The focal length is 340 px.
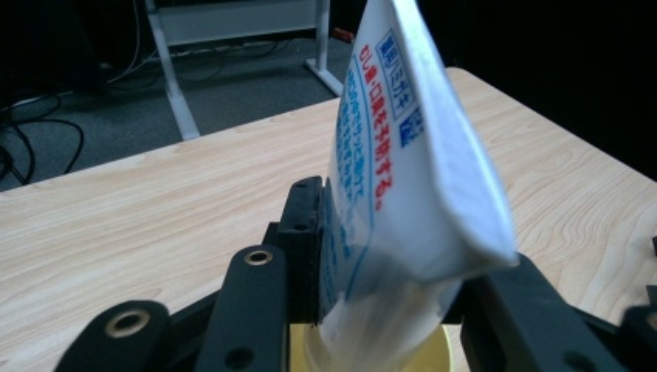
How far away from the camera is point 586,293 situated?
0.288 meters

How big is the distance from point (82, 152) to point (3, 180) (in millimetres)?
240

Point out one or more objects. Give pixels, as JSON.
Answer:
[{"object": "white tube", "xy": [403, 179]}]

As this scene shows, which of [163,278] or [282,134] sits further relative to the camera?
[282,134]

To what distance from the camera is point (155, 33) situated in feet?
4.254

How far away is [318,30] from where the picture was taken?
161.2cm

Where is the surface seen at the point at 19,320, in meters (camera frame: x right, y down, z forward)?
(-0.223, 0.097, 0.241)

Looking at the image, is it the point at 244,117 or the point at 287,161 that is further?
the point at 244,117

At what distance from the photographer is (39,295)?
0.254 m

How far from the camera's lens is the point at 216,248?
11.55 inches

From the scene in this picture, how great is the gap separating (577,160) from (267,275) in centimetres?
47.7

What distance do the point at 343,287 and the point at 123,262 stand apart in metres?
0.272

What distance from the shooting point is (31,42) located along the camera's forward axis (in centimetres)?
121.6

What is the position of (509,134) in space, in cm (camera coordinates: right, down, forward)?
(23.8, -6.9, 44.3)

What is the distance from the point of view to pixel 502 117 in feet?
1.546

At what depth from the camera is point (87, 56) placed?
1167 millimetres

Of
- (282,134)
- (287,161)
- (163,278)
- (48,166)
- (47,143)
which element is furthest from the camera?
(47,143)

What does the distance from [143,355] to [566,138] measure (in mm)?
533
